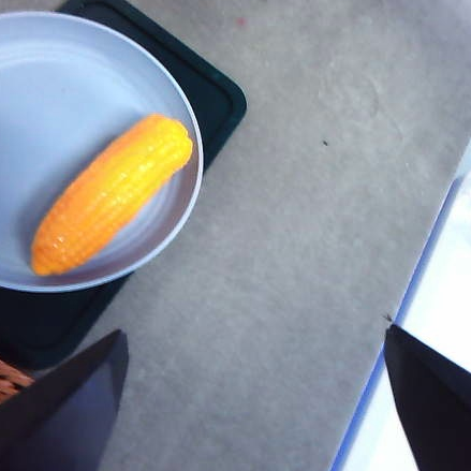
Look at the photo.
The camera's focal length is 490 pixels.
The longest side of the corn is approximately 5.5 inches.
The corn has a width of 1.7 inches.
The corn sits 12.5 inches from the camera.
